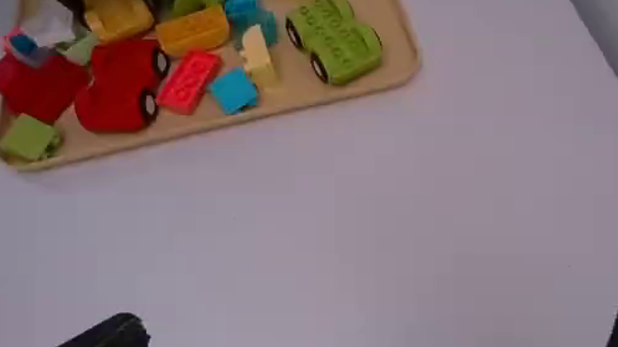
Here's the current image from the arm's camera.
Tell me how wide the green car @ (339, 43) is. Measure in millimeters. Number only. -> 58
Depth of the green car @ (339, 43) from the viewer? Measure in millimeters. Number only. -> 434
